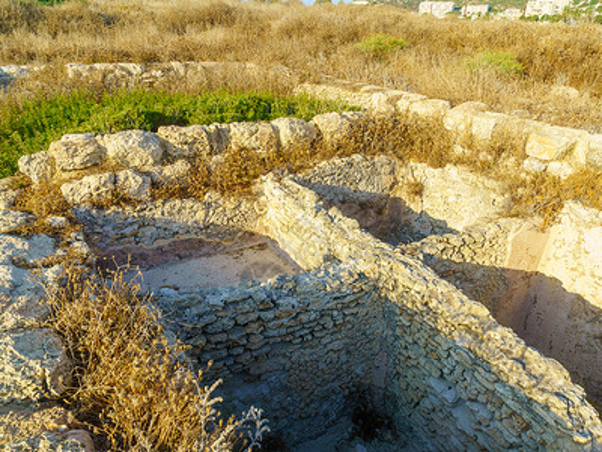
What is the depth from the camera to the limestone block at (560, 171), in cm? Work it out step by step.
Opposite edges: (548, 163), (572, 174)
Actual size across the view ≈ 34.9 cm
Size in pixels = √((572 - 548)² + (174 - 163)²) = 26 px
Focal length ≈ 390 px
Depth = focal length · actual size / size in pixels = 390 · 34.9 / 26 = 523.5 cm
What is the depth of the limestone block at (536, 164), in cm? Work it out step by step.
Opposite edges: (523, 161), (546, 169)
Actual size across the view ≈ 33.2 cm
Size in pixels = √((546 - 523)² + (169 - 161)²) = 24 px
Depth = focal length · actual size / size in pixels = 390 · 33.2 / 24 = 539.5 cm
